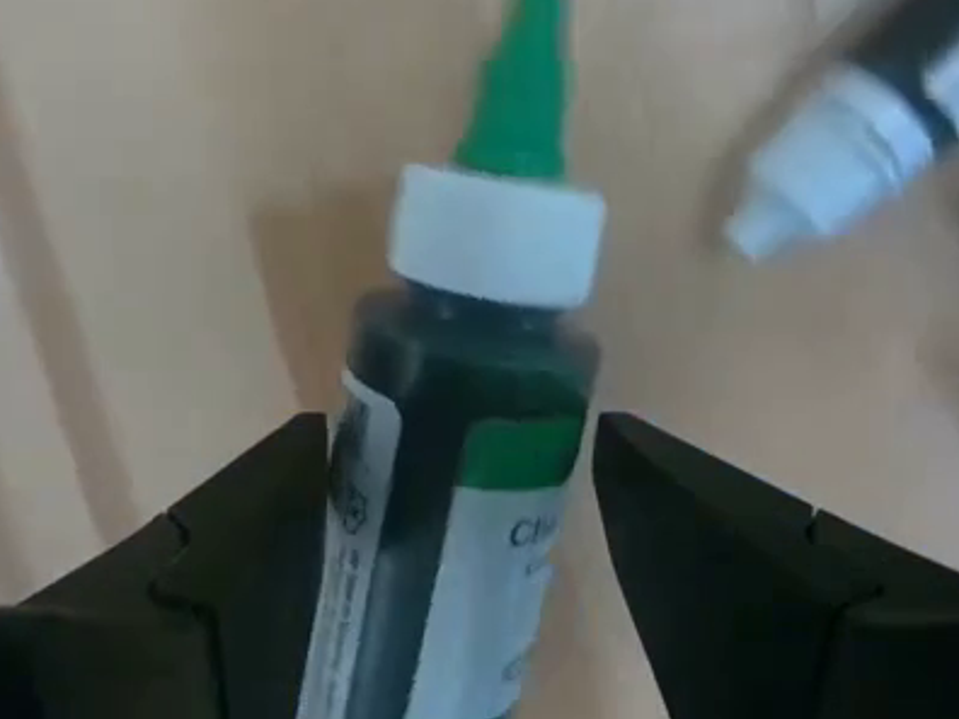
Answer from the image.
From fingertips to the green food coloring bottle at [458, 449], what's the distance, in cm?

1.3 cm

